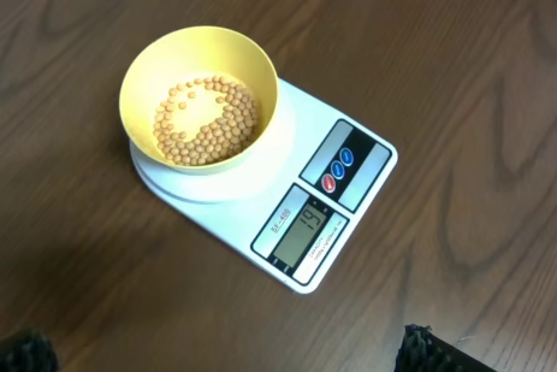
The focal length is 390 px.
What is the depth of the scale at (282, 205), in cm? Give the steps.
Real span ~ 15.2 cm
Edges: (212, 234), (306, 92)
Span in pixels = sqrt((306 - 212)**2 + (234 - 92)**2) = 170 px
Depth = focal length * real span / span in pixels = 390 * 15.2 / 170 = 34.9 cm
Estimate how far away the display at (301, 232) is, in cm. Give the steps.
Real span ~ 5.1 cm
Edges: (283, 260), (317, 209)
Span in pixels = sqrt((317 - 283)**2 + (260 - 209)**2) = 61 px
Depth = focal length * real span / span in pixels = 390 * 5.1 / 61 = 32.6 cm
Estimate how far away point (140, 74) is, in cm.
30.3
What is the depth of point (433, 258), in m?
0.320
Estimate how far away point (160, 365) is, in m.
0.312
